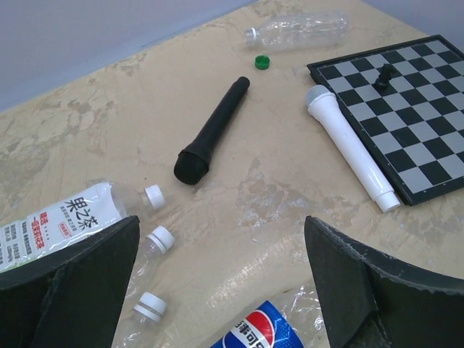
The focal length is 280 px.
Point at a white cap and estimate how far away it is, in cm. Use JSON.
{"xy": [154, 191], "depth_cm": 35.7}
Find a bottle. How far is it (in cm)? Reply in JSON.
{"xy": [315, 29], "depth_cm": 63.1}
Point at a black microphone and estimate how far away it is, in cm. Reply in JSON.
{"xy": [193, 159], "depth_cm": 39.5}
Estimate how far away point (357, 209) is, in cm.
40.4
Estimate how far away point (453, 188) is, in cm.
40.0
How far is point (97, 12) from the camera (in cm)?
52.1
